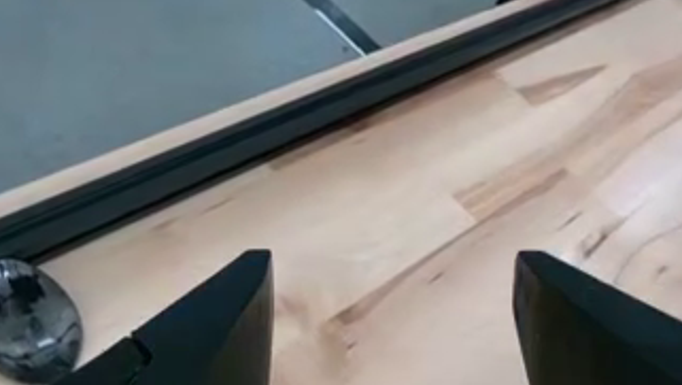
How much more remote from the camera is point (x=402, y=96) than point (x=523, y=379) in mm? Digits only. 107
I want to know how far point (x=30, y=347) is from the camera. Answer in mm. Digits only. 273
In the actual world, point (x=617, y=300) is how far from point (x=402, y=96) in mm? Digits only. 373
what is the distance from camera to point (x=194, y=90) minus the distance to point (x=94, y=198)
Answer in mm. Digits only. 1246
